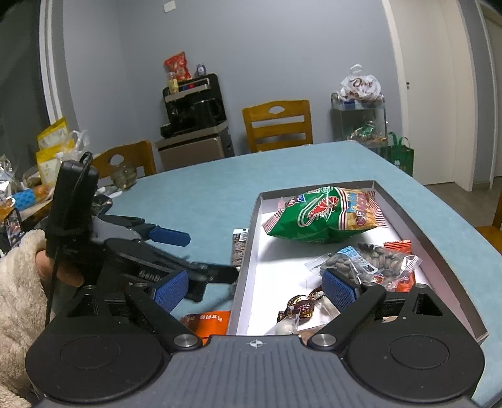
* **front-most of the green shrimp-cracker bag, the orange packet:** the orange packet
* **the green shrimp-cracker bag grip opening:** 6.8 centimetres
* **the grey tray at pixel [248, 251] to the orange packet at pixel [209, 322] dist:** 9.3 centimetres
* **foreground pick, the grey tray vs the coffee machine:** the grey tray
